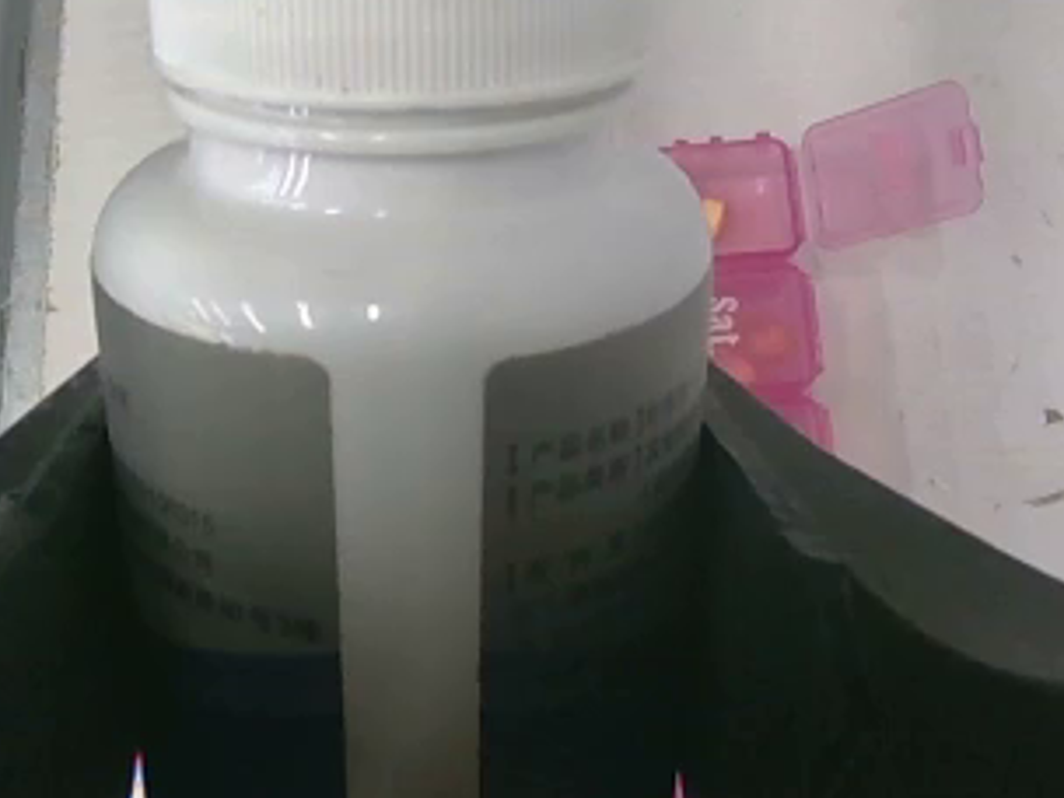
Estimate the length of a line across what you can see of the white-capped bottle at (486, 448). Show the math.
Real span ≈ 4.6 cm
Edges: (113, 448), (698, 448)
Apparent span = 698 − 113 = 585 px
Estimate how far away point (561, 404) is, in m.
0.095
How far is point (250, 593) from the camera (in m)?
0.099
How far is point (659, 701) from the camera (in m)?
0.112
